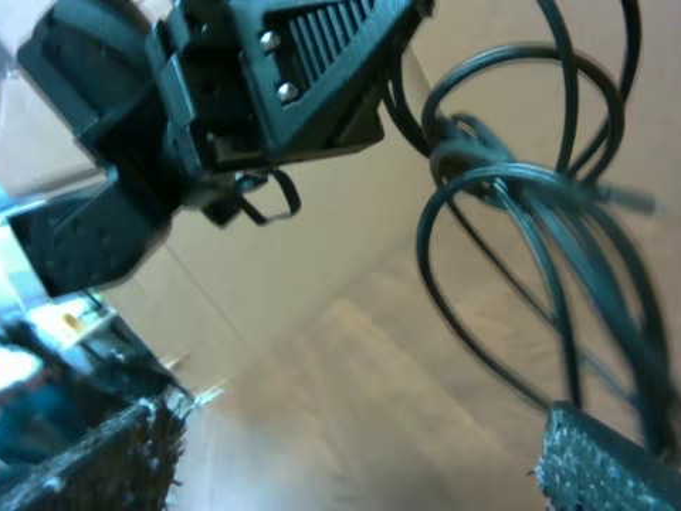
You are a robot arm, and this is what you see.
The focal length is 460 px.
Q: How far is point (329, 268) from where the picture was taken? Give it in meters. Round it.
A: Approx. 1.02 m
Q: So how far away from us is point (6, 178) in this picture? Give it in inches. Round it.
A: Approx. 32 in
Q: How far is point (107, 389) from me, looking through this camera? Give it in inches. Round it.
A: Approx. 132 in
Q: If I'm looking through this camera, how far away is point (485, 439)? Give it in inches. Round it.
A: Approx. 19 in
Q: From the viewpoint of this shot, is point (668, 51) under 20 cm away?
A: No
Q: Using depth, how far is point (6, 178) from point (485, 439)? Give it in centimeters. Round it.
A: Approx. 86 cm
